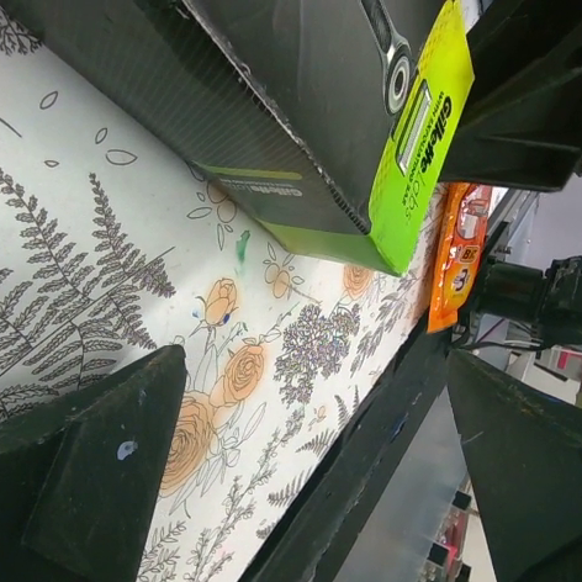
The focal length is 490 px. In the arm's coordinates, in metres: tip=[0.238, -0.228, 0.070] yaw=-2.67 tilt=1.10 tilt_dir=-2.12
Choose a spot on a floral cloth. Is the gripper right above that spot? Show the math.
Floral cloth: pixel (89, 252)
Spot straight below the gripper: (189, 320)
Offset right in the image: about -0.034 m
Offset up in the image: about 0.035 m
Image right, in the arm's axes = (cos(yaw), sin(yaw)) = (cos(-2.67), sin(-2.67)) = (-0.891, -0.454)
Image up, in the arm's axes = (-sin(yaw), cos(yaw)) = (0.454, -0.891)
Move = offset right * image right + offset up * image up = -0.034 * (-0.891, -0.454) + 0.035 * (0.454, -0.891) = (0.046, -0.016) m
New position = tip + move = (0.238, -0.228) + (0.046, -0.016) = (0.284, -0.244) m
Distance to move = sqrt(0.046^2 + (-0.016)^2) = 0.049 m
Lined up (within 0.02 m)? 0.049 >= 0.02, so no
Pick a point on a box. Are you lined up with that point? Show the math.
Box: pixel (313, 105)
Spot straight below the gripper: (189, 320)
Offset right in the image: about -0.004 m
Offset up in the image: about 0.073 m
Image right, in the arm's axes = (cos(yaw), sin(yaw)) = (cos(-2.67), sin(-2.67)) = (-0.891, -0.454)
Image up, in the arm's axes = (-sin(yaw), cos(yaw)) = (0.454, -0.891)
Move = offset right * image right + offset up * image up = -0.004 * (-0.891, -0.454) + 0.073 * (0.454, -0.891) = (0.037, -0.063) m
New position = tip + move = (0.238, -0.228) + (0.037, -0.063) = (0.275, -0.291) m
Distance to move = sqrt(0.037^2 + (-0.063)^2) = 0.073 m
Lined up (within 0.02 m)? 0.073 >= 0.02, so no
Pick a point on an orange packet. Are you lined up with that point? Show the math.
Orange packet: pixel (465, 225)
Spot straight below the gripper: (189, 320)
Offset right in the image: about 0.270 m
Offset up in the image: about -0.017 m, ignoring height (the point only appears above the landing spot because of the viewpoint)
Image right, in the arm's axes = (cos(yaw), sin(yaw)) = (cos(-2.67), sin(-2.67)) = (-0.891, -0.454)
Image up, in the arm's axes = (-sin(yaw), cos(yaw)) = (0.454, -0.891)
Move = offset right * image right + offset up * image up = 0.270 * (-0.891, -0.454) + (-0.017) * (0.454, -0.891) = (-0.248, -0.107) m
New position = tip + move = (0.238, -0.228) + (-0.248, -0.107) = (-0.010, -0.335) m
Distance to move = sqrt((-0.248)^2 + (-0.107)^2) = 0.270 m
Lined up (within 0.02 m)? 0.270 >= 0.02, so no
